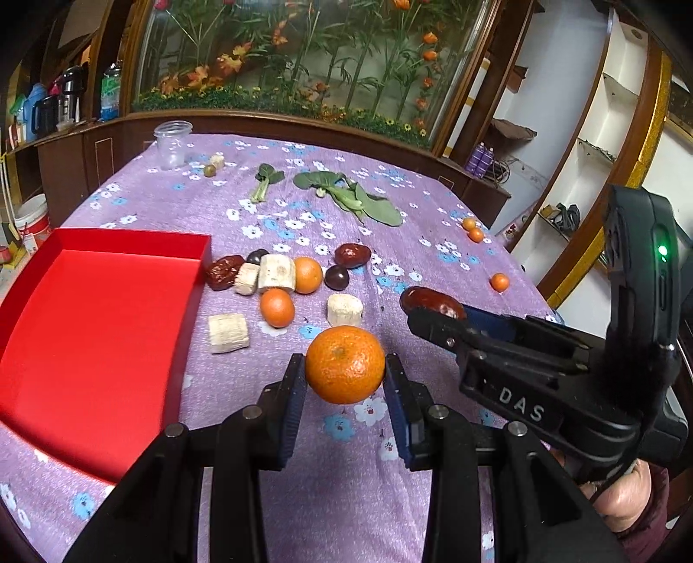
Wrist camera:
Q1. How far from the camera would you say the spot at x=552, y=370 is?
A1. ~8.3 centimeters

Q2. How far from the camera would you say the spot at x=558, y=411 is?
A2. ~6.2 centimeters

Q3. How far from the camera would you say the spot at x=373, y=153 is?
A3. ~130.9 centimeters

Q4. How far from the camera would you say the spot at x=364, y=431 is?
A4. ~18.2 centimeters

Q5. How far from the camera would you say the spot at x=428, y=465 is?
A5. ~6.5 centimeters

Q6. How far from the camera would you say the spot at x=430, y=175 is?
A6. ~146.5 centimeters

